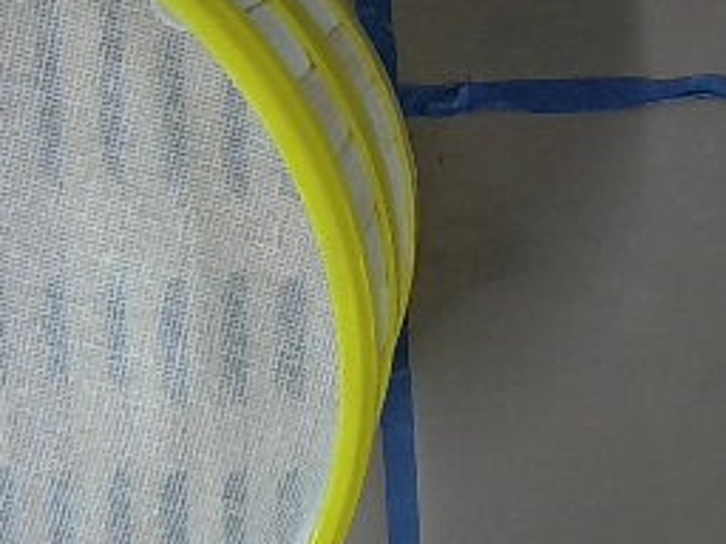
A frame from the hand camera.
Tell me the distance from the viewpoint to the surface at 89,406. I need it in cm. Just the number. 32.4
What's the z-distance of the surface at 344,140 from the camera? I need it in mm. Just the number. 287
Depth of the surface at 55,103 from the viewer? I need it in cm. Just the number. 30.0
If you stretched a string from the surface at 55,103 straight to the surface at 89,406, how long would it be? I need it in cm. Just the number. 7.3
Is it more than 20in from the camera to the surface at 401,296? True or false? False.
